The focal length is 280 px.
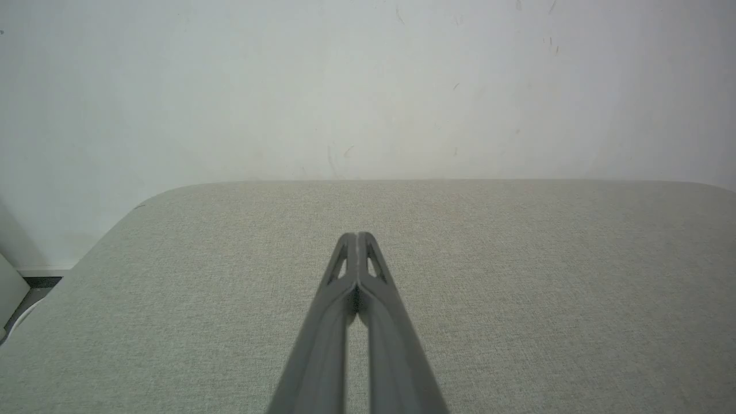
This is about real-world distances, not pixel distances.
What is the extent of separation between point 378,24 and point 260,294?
0.455m

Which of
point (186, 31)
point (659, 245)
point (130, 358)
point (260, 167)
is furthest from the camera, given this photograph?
point (260, 167)

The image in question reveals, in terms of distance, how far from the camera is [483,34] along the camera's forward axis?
0.491 m

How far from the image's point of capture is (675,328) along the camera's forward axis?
0.204m

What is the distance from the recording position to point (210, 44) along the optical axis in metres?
0.467

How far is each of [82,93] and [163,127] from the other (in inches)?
5.79

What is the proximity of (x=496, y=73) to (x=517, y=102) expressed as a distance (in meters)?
0.077

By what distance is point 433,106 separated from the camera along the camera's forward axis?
1.792 ft

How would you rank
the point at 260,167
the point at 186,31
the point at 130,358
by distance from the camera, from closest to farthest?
the point at 130,358
the point at 186,31
the point at 260,167

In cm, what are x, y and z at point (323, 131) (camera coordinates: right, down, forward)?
(-8.4, -13.4, 55.5)

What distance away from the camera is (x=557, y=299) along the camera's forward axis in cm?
23.0

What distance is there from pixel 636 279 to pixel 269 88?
0.565m

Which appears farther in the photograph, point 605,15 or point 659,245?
point 605,15

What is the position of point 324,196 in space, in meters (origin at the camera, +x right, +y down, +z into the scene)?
(-0.057, -0.003, 0.381)

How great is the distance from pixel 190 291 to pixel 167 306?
21 millimetres

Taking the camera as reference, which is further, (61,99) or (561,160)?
(561,160)

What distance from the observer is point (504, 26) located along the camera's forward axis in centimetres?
48.6

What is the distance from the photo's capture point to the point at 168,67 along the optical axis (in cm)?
47.8

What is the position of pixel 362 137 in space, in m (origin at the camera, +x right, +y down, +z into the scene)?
(-0.008, -0.124, 0.566)

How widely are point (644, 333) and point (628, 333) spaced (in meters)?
0.013

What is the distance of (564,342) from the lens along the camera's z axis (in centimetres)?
20.1

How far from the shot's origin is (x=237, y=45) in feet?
1.544

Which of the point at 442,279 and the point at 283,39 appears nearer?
the point at 442,279
